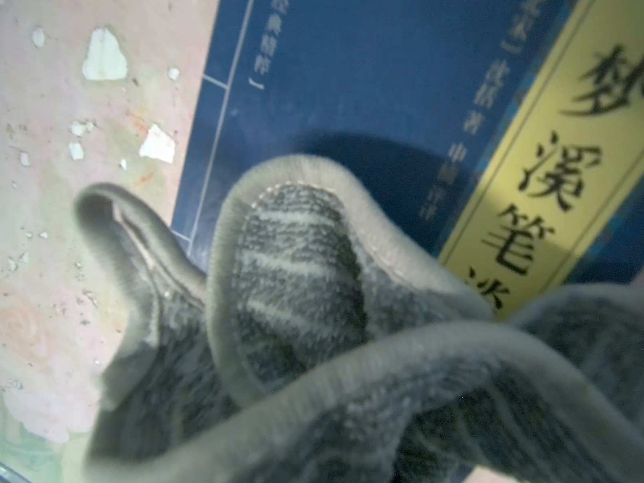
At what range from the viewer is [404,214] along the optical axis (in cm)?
8.5

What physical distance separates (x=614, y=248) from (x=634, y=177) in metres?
0.018

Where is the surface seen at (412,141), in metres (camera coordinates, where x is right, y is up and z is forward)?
(0.027, 0.028, 0.080)

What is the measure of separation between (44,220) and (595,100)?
21.0 centimetres

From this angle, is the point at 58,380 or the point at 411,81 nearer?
the point at 411,81

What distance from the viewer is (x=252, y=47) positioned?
8.9 centimetres

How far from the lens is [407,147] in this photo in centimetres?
8.1

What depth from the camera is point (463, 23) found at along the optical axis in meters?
0.071

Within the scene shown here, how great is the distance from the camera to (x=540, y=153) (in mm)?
72

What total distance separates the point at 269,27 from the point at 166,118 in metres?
0.050

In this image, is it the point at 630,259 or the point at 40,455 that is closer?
the point at 630,259

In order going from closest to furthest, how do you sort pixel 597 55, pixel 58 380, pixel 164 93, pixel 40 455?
pixel 597 55 < pixel 164 93 < pixel 58 380 < pixel 40 455

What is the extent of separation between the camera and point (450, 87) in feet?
0.245

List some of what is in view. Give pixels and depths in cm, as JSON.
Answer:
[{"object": "flakes", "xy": [105, 54], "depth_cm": 10.7}]

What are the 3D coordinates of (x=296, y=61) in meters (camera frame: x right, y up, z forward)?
(-0.007, 0.052, 0.085)

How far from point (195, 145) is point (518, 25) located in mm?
105

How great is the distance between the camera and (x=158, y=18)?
9.8cm

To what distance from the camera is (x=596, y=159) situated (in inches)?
2.70
